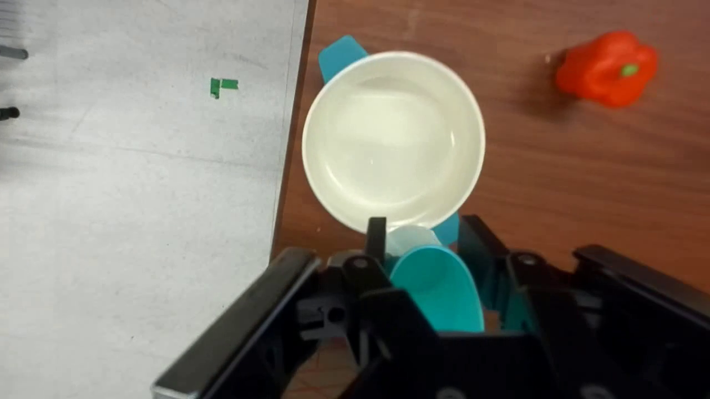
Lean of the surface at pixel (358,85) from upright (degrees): 16
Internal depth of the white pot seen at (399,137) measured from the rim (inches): 2.3
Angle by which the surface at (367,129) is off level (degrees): 7
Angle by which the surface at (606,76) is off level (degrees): 26
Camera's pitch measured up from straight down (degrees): 12
